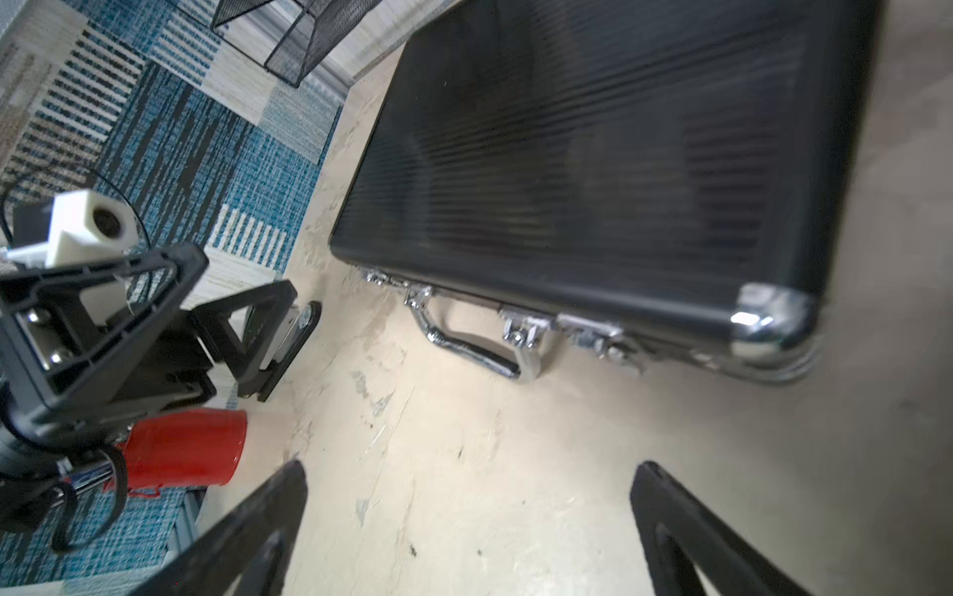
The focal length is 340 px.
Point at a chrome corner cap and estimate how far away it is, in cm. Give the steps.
Position in the image: (776, 313)
Opposite edges: (766, 358), (779, 286)
Apparent size = √((779 - 766)² + (358 - 286)²) = 73 px
Actual size ≈ 1.8 cm
Depth = focal length · actual size / apparent size = 340 · 1.8 / 73 = 8.4 cm
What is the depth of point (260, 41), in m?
0.585
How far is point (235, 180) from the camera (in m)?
0.569
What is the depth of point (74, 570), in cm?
46.2
